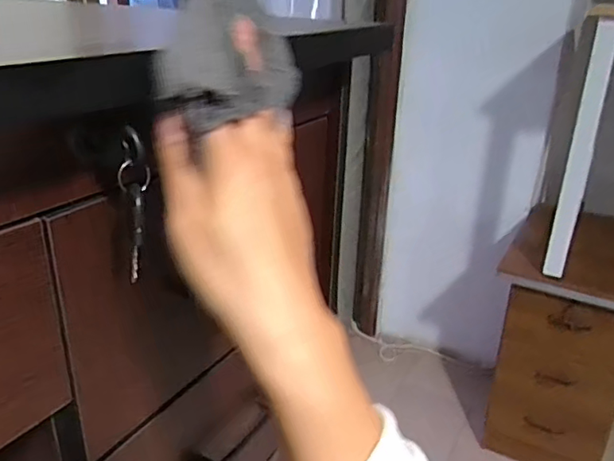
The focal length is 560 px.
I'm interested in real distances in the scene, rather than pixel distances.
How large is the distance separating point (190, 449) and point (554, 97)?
77.89 inches

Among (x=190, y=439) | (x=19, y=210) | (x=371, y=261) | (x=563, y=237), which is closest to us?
(x=19, y=210)

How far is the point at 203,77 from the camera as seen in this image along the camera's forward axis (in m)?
0.26

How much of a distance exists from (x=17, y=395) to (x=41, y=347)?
0.03 m

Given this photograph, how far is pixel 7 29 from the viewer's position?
74.3 centimetres

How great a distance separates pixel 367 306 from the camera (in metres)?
2.56

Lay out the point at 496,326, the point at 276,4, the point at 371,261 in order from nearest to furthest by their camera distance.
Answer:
the point at 496,326 < the point at 276,4 < the point at 371,261

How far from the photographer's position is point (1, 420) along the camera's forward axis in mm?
291

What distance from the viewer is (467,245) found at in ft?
7.54

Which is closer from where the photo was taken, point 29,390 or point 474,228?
point 29,390

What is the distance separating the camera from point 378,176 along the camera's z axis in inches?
94.82

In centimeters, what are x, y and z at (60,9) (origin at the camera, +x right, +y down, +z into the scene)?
(-33.4, -29.9, 75.9)

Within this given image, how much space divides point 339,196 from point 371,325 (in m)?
2.10

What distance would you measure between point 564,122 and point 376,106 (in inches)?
28.00

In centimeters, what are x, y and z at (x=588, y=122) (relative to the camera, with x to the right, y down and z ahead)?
(76.6, -29.3, 152.4)

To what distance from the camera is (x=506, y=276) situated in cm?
176.7

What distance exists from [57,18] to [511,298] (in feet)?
4.98

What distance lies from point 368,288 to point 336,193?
204.3 centimetres

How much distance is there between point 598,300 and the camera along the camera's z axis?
1583 mm

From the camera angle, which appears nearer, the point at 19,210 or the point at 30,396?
the point at 19,210

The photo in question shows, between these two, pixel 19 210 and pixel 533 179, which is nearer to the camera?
pixel 19 210

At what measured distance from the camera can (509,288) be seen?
70.13 inches

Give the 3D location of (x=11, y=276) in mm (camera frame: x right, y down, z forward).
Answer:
(-146, 23, 278)
